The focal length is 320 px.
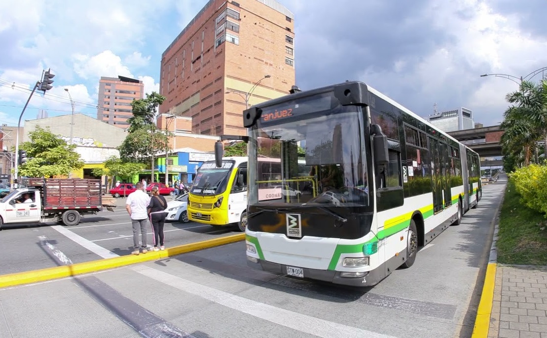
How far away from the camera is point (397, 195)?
5.32m

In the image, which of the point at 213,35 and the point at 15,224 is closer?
the point at 15,224

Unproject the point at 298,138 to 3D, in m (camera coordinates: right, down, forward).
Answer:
(0.41, -0.49, 5.18)

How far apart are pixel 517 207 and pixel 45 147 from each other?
29541mm

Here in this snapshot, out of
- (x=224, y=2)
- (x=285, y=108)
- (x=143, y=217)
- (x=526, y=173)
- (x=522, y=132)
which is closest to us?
(x=285, y=108)

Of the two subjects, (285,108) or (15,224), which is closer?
(285,108)

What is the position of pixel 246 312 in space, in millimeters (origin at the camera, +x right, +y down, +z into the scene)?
(-370, 1994, 4457)

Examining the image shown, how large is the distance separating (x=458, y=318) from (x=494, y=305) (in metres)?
0.50

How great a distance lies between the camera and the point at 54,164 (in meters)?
24.4

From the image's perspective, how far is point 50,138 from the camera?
81.4 feet

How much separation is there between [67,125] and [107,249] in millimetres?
59802

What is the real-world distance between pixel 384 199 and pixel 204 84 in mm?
80056

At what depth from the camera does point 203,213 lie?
1072 cm

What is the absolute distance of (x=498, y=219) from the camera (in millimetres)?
12383

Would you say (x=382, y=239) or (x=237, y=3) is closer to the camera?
(x=382, y=239)

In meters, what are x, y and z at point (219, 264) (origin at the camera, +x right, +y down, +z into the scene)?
(-1.19, 2.10, 7.05)

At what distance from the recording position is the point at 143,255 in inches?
295

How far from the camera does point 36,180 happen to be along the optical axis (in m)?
14.6

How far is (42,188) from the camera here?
43.1ft

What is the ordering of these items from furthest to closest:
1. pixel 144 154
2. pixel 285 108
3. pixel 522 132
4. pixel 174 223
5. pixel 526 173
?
1. pixel 144 154
2. pixel 522 132
3. pixel 174 223
4. pixel 526 173
5. pixel 285 108

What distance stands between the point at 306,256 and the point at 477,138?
74.3 m

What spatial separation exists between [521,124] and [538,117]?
8287 millimetres

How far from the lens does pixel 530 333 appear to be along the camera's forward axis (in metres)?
3.47
